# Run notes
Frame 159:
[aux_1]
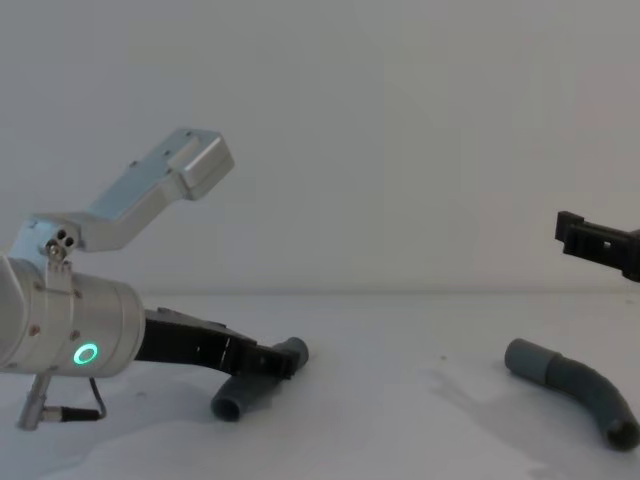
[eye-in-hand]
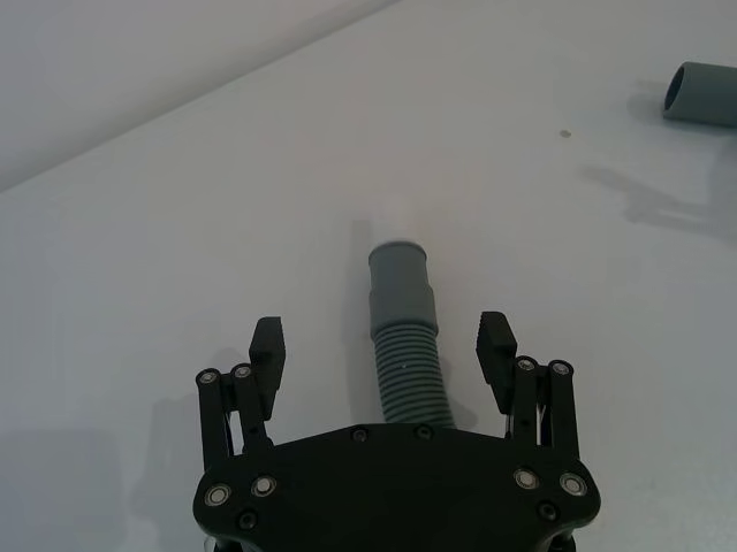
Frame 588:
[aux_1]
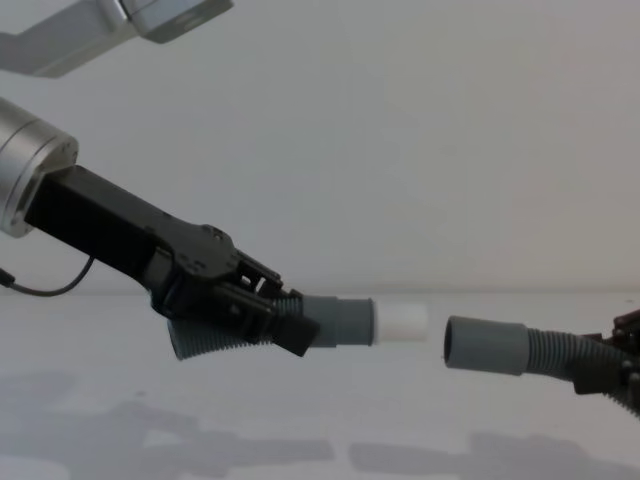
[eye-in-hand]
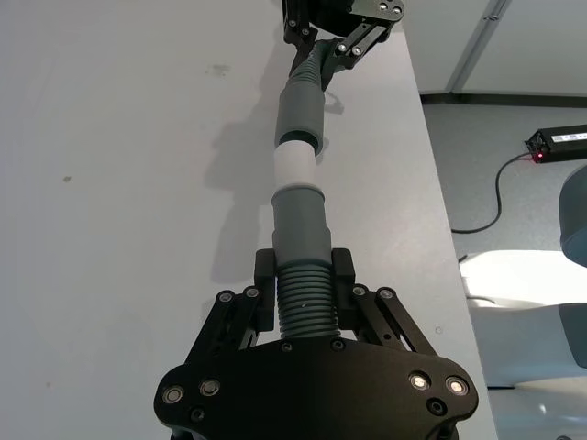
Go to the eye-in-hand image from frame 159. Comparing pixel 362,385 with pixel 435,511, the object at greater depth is pixel 362,385.
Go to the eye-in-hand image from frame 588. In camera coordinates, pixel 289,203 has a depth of 16.9 cm.
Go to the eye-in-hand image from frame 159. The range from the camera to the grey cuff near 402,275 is 18.4 cm.
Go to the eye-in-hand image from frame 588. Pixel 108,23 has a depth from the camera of 40.6 cm.
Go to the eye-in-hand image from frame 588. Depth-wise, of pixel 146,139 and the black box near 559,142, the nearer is pixel 146,139.
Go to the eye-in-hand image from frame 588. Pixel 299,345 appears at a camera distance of 11.5 cm.
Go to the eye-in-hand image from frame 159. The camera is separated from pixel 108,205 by 26.0 cm.
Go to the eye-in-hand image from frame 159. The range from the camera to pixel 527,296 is 20.6 cm.
